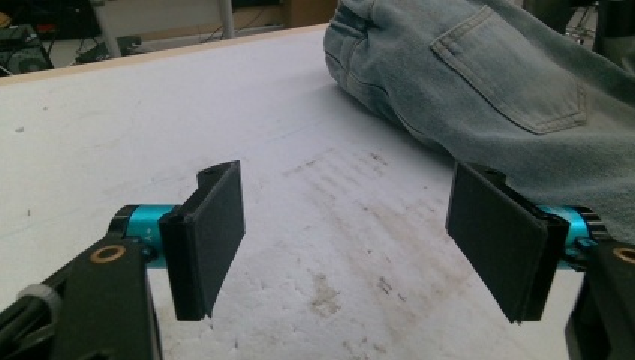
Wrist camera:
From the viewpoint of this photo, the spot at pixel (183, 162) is 22.4 cm away.
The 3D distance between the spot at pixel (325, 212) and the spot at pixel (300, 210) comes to 1.5 cm.
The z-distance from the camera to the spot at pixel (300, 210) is 19.6 cm.
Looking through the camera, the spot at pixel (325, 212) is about 19.6 cm away.
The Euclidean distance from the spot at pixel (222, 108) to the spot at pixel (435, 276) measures 21.6 cm.
